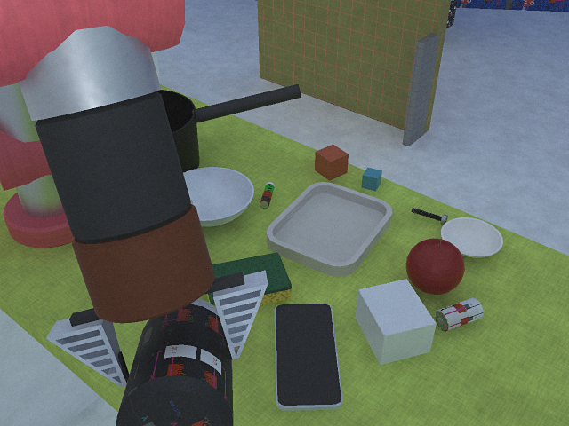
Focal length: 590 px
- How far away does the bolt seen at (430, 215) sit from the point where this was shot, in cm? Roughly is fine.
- Approximately 86 cm
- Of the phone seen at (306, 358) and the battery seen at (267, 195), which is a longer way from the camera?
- The battery
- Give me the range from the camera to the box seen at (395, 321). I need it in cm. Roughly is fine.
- Approximately 65 cm
